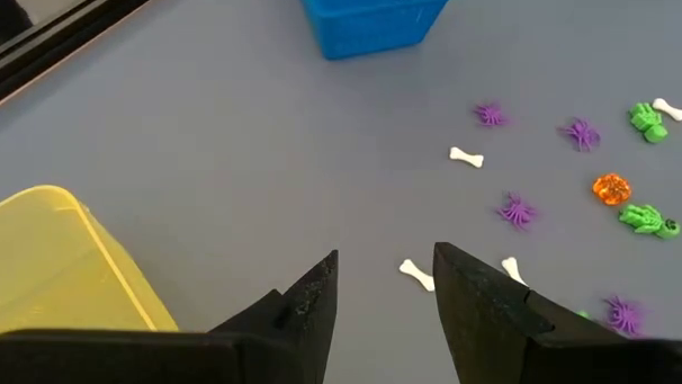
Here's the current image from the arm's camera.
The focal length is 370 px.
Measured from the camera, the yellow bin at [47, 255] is 20.4 centimeters away.
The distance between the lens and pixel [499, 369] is 6.5 centimeters.
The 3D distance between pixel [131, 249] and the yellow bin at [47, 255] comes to 4.2 centimeters.
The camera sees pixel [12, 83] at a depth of 27.4 centimeters.
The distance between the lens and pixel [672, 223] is 25.1 centimeters.
